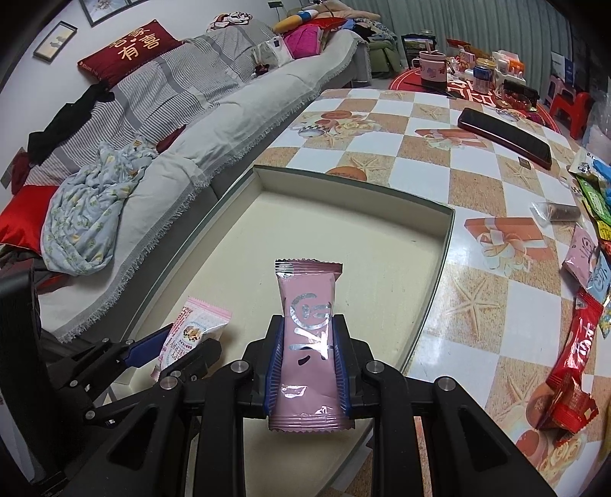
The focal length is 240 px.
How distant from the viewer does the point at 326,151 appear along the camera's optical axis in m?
0.280

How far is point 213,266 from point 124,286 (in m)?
0.650

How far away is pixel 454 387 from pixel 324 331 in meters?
0.065

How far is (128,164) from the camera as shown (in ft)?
2.259

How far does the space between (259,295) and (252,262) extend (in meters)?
0.036

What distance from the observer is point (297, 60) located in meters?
1.142

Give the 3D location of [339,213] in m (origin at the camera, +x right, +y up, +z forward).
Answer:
(0.029, 0.044, 0.214)

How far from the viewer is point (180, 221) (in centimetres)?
77.3

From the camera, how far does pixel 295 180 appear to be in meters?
0.224

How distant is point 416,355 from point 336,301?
7.1 centimetres

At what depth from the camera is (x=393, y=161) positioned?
239mm

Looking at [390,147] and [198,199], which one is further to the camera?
[198,199]

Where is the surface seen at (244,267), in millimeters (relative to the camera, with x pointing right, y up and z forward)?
(-59, -5, 211)

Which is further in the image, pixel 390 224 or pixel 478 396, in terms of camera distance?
pixel 390 224

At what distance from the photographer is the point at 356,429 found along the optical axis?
11.9 cm

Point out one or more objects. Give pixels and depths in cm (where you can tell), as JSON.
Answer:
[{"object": "checked starfish cloth", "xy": [477, 302], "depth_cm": 14.0}, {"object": "cranberry packet", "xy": [194, 329], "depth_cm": 15.0}, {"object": "dark phone", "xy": [508, 136]}, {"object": "grey sofa", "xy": [214, 115], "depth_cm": 83.7}, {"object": "box", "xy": [446, 229]}]

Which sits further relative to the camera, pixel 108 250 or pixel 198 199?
pixel 198 199

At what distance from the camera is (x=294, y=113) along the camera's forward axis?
3.517 feet
